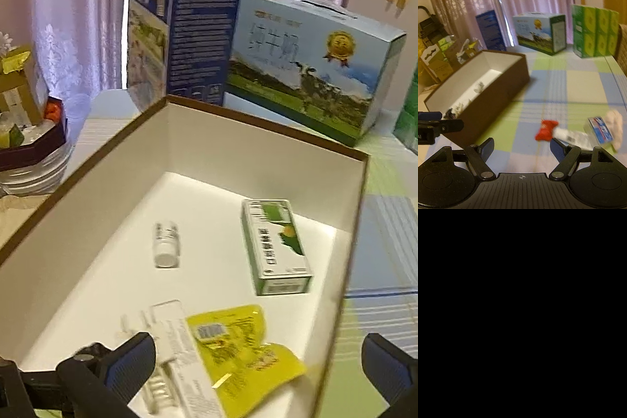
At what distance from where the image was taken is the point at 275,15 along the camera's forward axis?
560mm

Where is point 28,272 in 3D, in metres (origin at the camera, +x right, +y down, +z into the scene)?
(-0.155, 0.050, 0.291)

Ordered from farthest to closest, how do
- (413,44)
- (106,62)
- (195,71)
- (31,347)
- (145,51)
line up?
1. (106,62)
2. (413,44)
3. (145,51)
4. (195,71)
5. (31,347)

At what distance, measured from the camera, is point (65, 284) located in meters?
0.354

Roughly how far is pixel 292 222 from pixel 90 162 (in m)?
0.226

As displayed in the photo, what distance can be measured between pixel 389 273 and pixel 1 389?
434mm

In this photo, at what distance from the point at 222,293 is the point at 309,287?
92 mm

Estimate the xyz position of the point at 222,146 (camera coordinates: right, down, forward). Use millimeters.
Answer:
(16, -76, 455)

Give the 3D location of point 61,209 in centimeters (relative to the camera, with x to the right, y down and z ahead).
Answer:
(-13.2, -0.2, 31.9)

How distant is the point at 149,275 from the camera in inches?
15.41

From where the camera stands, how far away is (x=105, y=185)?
0.378 meters

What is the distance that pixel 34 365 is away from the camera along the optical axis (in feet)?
1.006

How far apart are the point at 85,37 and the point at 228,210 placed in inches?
50.78

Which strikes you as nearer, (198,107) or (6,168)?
(198,107)

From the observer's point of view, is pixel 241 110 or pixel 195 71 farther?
pixel 241 110

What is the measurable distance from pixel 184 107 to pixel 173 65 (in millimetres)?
71

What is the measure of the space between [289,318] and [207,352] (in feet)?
0.306

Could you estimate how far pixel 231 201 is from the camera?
0.483 meters

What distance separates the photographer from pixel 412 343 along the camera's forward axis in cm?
34.3

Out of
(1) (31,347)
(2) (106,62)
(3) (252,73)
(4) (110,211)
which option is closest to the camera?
(1) (31,347)

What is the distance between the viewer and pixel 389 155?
60.4cm

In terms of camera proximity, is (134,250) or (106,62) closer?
(134,250)

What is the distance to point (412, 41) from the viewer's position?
0.858 metres
